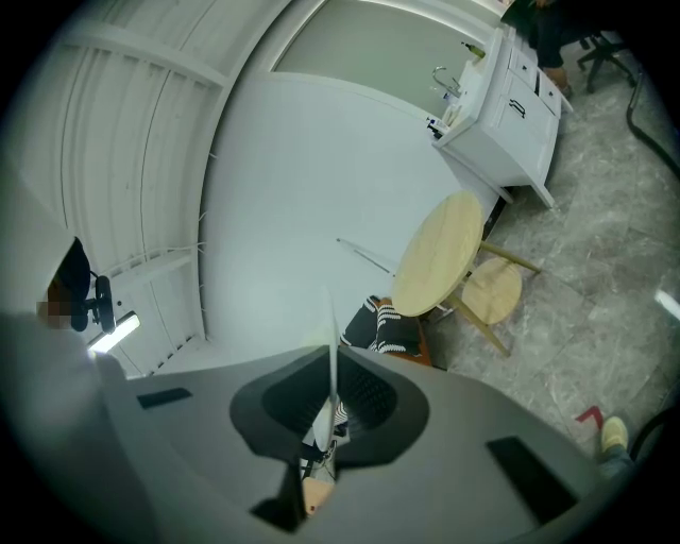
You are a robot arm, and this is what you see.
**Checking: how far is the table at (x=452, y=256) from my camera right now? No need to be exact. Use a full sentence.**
Along the camera's viewing axis, the table at (x=452, y=256) is 0.45 meters out.

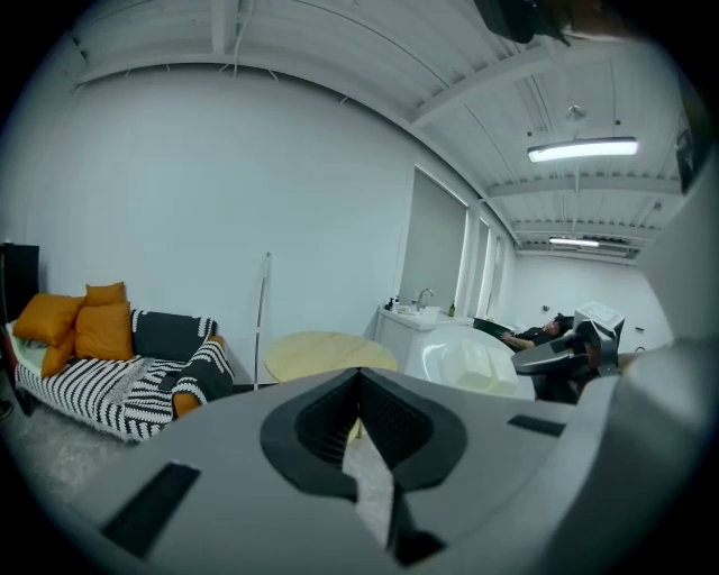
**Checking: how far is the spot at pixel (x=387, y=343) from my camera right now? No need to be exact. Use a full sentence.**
Along the camera's viewing axis, the spot at pixel (x=387, y=343) is 1.51 meters out.

